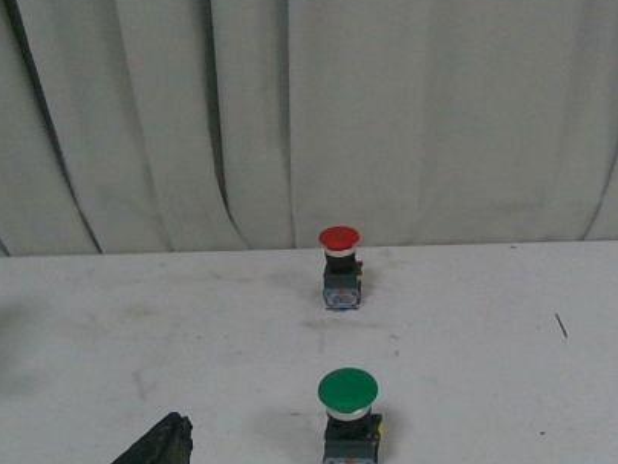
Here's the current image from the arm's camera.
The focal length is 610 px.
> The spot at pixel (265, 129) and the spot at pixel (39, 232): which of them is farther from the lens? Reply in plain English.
Checking the spot at pixel (265, 129) against the spot at pixel (39, 232), the farther from the camera turns out to be the spot at pixel (39, 232).
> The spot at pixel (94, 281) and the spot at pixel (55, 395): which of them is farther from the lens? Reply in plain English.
Checking the spot at pixel (94, 281) against the spot at pixel (55, 395), the farther from the camera turns out to be the spot at pixel (94, 281).
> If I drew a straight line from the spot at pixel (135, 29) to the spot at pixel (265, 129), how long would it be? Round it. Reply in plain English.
The estimated distance from the spot at pixel (265, 129) to the spot at pixel (135, 29) is 6 inches.
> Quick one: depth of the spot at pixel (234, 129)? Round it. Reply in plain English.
The spot at pixel (234, 129) appears at a camera distance of 25 inches.
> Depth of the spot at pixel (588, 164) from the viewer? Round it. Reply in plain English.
In camera coordinates, the spot at pixel (588, 164) has a depth of 25 inches.
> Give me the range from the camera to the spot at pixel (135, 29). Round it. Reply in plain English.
Seen from the camera, the spot at pixel (135, 29) lies at a depth of 23 inches.
